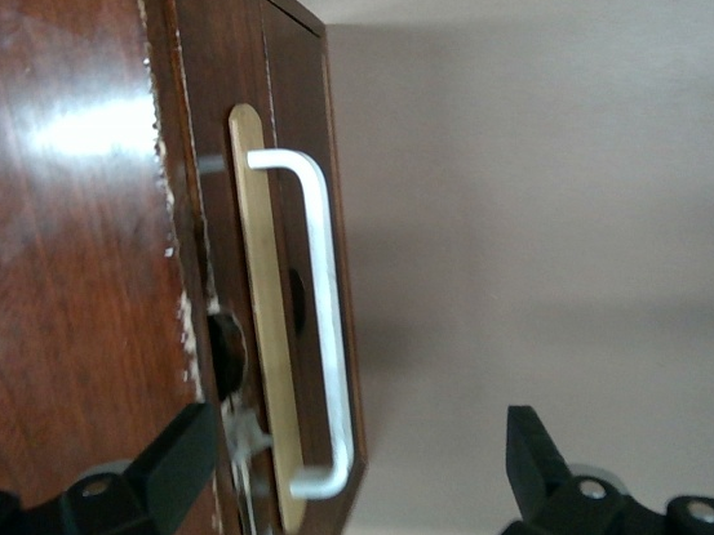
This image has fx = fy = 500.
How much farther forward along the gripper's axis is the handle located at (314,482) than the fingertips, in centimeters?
6.7 centimeters
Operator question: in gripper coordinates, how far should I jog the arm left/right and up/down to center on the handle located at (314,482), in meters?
left: 0.026 meters and down: 0.057 meters
